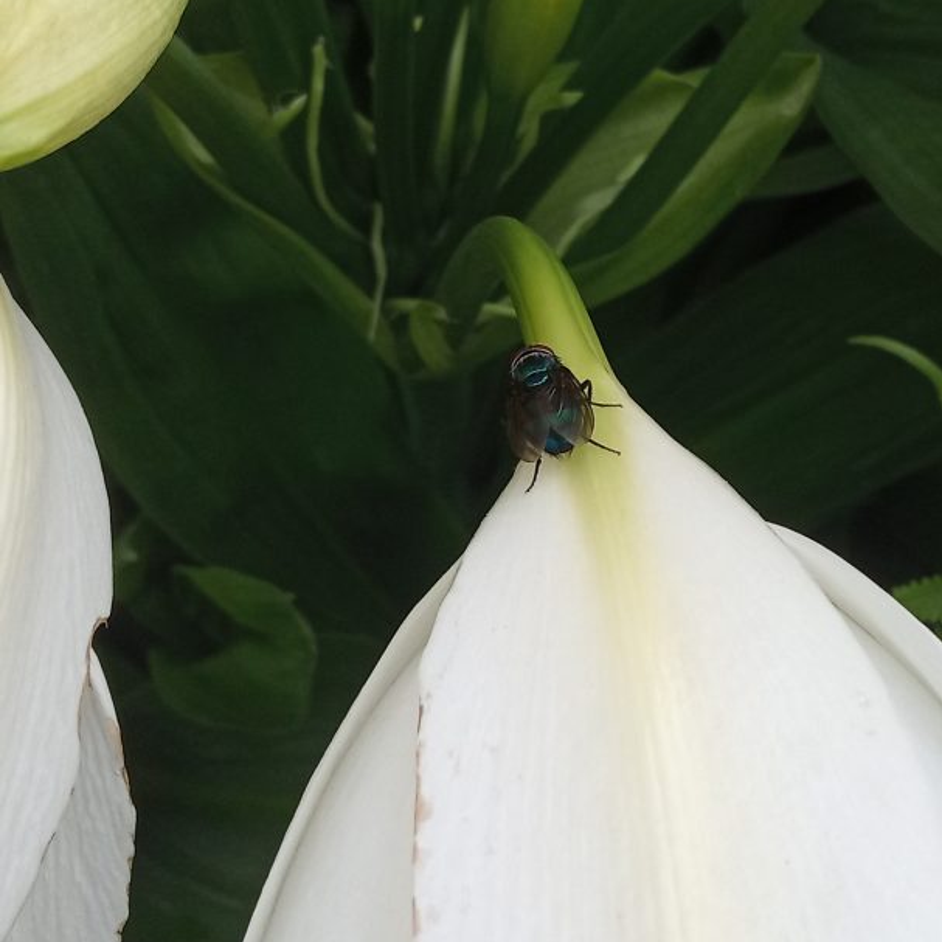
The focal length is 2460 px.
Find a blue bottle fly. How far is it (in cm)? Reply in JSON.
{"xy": [550, 408], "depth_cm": 22.4}
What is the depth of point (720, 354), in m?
0.36
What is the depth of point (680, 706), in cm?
20.3
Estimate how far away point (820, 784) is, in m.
0.20
